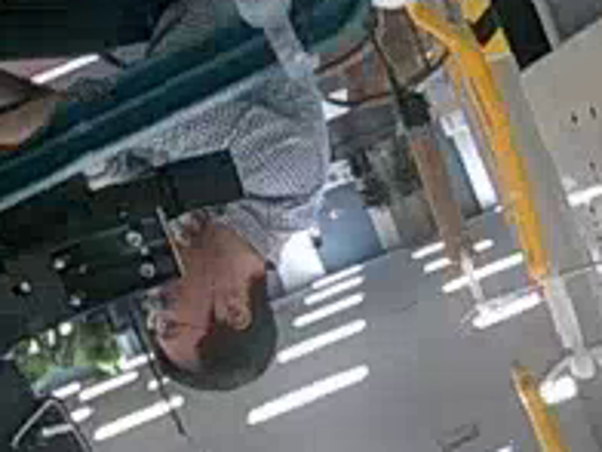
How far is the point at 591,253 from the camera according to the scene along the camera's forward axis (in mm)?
435

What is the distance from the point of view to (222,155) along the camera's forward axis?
1.204 feet

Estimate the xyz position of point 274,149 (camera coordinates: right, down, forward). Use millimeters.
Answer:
(-41, -135, 1183)

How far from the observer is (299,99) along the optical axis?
121.5cm

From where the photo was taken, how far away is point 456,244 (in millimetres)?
408

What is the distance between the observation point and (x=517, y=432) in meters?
3.288

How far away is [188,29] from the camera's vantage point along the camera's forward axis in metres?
1.187

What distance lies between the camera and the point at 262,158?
118.0 cm

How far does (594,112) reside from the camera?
34.7 centimetres

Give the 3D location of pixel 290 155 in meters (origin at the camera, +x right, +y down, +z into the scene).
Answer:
(-0.015, -0.126, 1.198)

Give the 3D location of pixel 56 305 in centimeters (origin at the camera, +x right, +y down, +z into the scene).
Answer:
(-8.7, 2.9, 25.3)

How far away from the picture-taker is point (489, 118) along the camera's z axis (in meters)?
0.232
